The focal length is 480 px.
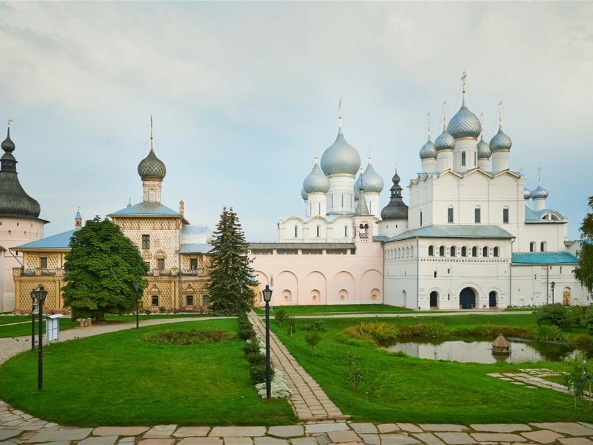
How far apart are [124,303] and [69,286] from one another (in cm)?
274

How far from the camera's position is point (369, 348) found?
21.0m

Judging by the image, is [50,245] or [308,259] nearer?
[50,245]

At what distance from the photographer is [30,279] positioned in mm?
32588

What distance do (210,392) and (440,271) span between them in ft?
92.1

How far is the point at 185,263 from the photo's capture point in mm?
34376

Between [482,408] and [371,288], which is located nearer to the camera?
[482,408]

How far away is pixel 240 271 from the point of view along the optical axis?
29.4 meters

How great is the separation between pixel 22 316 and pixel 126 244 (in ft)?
38.2

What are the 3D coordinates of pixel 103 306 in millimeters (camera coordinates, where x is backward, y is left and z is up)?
(-23230, 9397, -4109)

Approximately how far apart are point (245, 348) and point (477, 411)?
7.61 meters

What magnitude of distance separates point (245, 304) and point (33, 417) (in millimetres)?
20130

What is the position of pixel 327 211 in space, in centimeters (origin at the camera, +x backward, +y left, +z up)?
(-5023, -320, 112)

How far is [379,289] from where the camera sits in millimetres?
41433

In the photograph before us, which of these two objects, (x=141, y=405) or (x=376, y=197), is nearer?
(x=141, y=405)

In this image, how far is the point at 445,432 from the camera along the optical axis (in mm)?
8267

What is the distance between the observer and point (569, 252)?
39.1 meters

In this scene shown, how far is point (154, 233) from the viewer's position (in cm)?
3418

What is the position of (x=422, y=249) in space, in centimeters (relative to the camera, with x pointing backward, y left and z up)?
(-3538, -929, -198)

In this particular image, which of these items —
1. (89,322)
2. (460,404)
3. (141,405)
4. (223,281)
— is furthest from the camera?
(223,281)

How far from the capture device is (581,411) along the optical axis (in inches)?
390

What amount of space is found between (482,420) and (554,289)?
32.6 m

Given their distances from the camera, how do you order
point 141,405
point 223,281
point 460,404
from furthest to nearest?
point 223,281
point 460,404
point 141,405
